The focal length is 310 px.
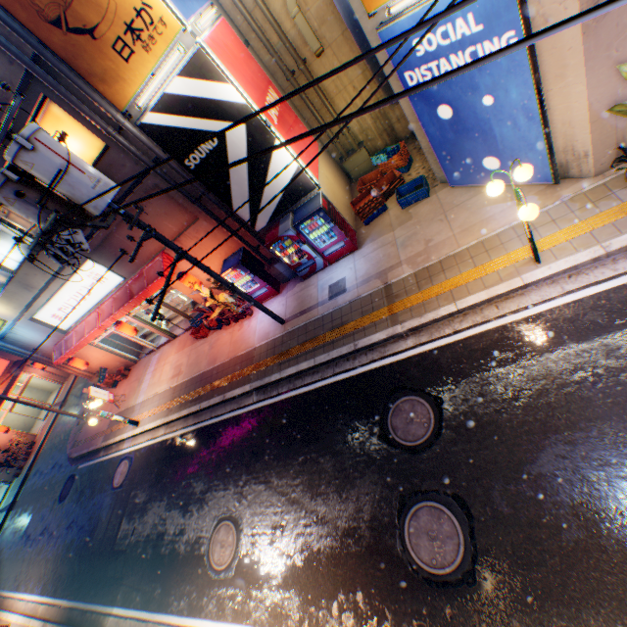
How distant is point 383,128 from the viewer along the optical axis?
11.7 metres

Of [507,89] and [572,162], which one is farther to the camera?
[572,162]

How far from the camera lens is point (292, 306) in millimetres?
11352

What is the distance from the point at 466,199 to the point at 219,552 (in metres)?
11.6

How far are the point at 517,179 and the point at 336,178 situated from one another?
24.2 feet

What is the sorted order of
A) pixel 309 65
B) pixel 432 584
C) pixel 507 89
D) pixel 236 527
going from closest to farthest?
pixel 432 584, pixel 507 89, pixel 236 527, pixel 309 65

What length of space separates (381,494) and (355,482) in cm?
67

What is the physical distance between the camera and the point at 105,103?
7.64 m

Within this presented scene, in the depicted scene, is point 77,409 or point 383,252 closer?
point 383,252

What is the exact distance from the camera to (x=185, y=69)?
7199 mm

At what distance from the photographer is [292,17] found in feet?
30.1

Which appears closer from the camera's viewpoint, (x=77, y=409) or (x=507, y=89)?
(x=507, y=89)

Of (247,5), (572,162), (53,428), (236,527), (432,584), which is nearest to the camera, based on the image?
(432,584)

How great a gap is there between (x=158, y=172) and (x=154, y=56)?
275cm

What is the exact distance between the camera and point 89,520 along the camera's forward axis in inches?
525

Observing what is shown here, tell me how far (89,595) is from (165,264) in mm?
11803

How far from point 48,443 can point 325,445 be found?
81.2 ft

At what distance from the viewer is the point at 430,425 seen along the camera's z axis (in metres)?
6.50

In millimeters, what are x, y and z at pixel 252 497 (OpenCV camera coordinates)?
(-1660, 4980, 8500)

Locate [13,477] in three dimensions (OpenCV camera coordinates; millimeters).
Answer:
(-21296, 11638, 22234)

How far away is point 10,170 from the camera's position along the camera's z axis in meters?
6.18

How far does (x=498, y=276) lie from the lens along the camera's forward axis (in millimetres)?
6941

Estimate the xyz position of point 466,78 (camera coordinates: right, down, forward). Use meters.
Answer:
(3.03, -4.64, 6.20)
